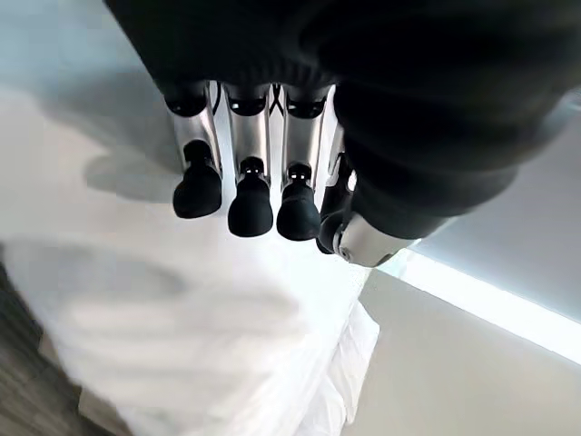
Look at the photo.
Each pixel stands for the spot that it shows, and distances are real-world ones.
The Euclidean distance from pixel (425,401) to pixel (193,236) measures 1304 millimetres.
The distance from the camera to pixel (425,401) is 1140 millimetres.
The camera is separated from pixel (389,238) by 99 millimetres.
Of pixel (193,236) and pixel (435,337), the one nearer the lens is pixel (193,236).
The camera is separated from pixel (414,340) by 1306 millimetres.
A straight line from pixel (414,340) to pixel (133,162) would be 1413 millimetres long.
